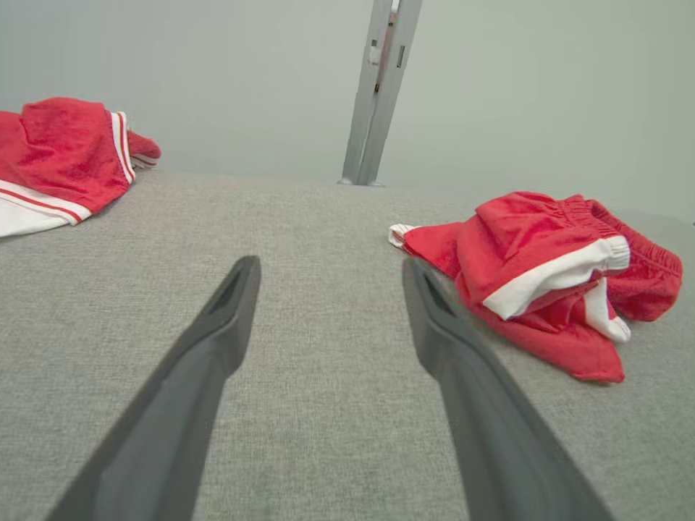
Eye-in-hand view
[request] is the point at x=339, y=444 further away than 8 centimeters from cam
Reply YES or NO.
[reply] YES
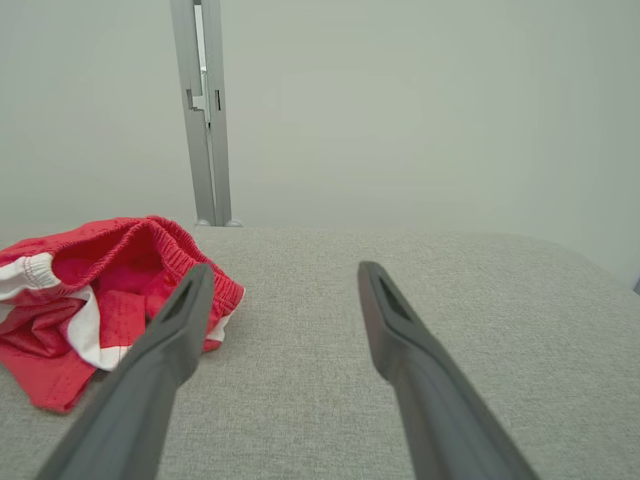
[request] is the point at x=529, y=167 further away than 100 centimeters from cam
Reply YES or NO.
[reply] NO
